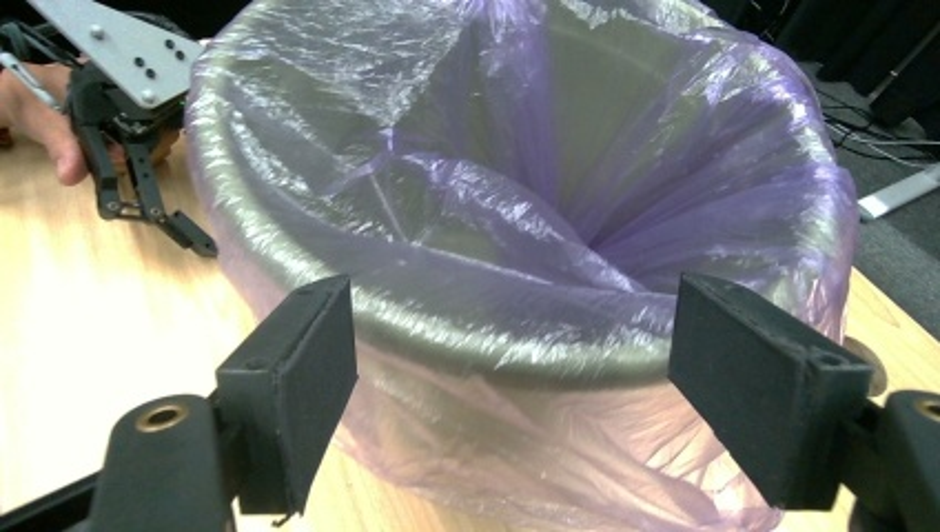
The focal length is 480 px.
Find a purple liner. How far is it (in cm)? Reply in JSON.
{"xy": [533, 211], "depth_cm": 15.3}
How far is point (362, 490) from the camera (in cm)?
27.0
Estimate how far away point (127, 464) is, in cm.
5.3
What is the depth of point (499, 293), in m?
0.127
